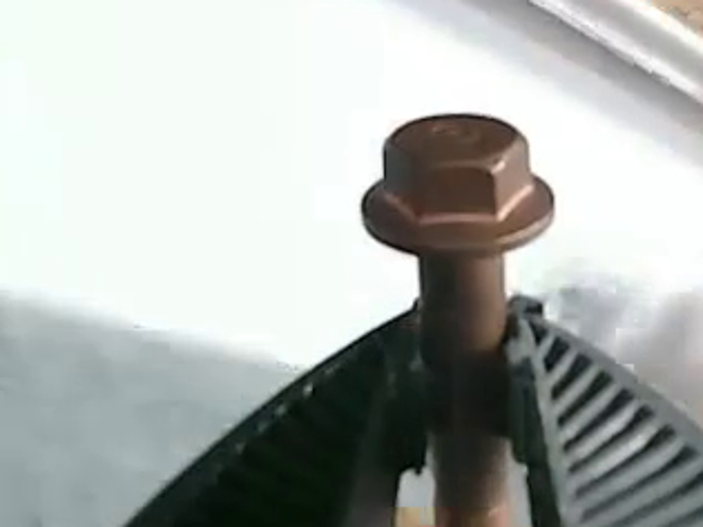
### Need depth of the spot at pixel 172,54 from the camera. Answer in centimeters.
Roughly 45.2 centimeters.

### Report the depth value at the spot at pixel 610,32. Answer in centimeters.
Roughly 50.0 centimeters from the viewpoint.

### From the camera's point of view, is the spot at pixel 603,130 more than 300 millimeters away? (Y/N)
Y.

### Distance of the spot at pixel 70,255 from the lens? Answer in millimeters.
Somewhere near 480 millimeters.

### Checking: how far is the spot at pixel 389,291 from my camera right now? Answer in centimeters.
Estimated at 55.2 centimeters.

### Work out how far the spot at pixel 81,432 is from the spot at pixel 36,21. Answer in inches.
Around 6.5 inches, point to point.

